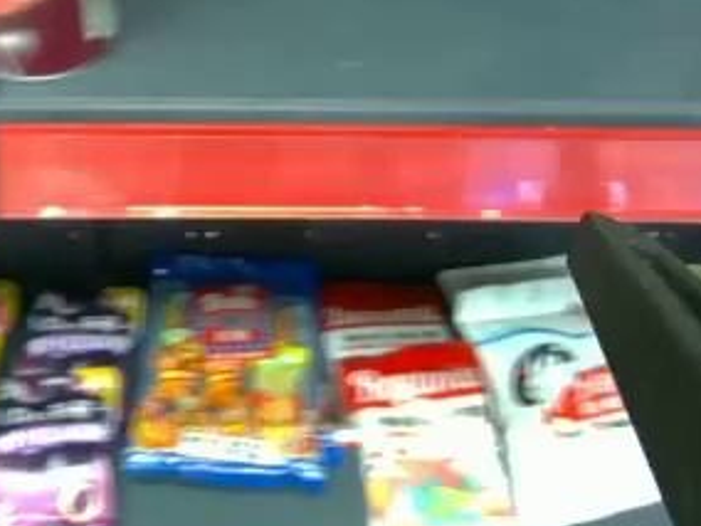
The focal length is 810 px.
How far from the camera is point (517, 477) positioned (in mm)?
700

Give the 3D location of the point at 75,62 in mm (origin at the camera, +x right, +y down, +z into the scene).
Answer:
(-121, -89, 343)

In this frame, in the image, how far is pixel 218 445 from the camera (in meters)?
0.653

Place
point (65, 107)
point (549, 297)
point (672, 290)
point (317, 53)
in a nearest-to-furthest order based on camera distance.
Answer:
point (672, 290) < point (65, 107) < point (317, 53) < point (549, 297)

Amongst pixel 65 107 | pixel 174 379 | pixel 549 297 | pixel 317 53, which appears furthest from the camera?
pixel 549 297

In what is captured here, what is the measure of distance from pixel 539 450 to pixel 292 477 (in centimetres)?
20.9

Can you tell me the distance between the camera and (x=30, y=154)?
12.78 inches

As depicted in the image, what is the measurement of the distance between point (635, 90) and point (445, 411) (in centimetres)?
38.3

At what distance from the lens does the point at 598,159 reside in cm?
36.6

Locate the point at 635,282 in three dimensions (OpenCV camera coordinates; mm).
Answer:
(38, 3, 120)

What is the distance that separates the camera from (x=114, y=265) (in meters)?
0.766

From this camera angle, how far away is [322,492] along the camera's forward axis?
2.182 feet

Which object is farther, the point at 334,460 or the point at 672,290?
the point at 334,460

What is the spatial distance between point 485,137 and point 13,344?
20.66 inches

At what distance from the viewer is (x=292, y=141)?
33.9cm

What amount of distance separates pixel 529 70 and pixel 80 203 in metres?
0.211

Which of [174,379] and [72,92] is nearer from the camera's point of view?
[72,92]

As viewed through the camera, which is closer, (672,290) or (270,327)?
(672,290)

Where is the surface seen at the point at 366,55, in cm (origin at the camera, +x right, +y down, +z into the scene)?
(0.6, -9.6, 38.2)

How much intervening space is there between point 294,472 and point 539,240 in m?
0.368

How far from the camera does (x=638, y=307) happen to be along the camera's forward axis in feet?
0.390

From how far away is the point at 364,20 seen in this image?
406 millimetres

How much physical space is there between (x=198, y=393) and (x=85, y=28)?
404 mm
